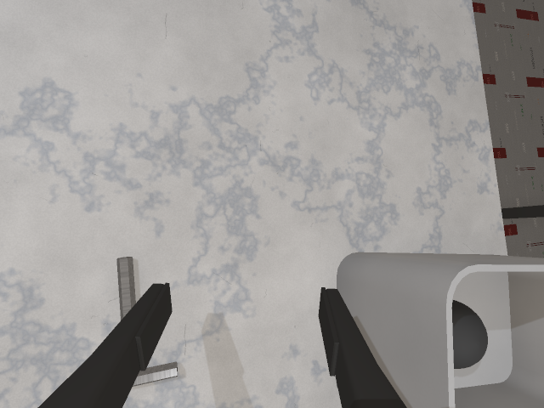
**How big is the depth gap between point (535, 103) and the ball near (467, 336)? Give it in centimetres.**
Approx. 129.9 cm

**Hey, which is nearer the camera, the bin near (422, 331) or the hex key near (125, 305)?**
The bin

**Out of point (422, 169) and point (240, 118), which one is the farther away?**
Point (422, 169)

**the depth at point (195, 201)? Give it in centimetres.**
Approx. 17.8 cm

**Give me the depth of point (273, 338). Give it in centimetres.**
Approx. 18.3 cm

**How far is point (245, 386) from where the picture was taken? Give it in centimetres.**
Approx. 17.6 cm

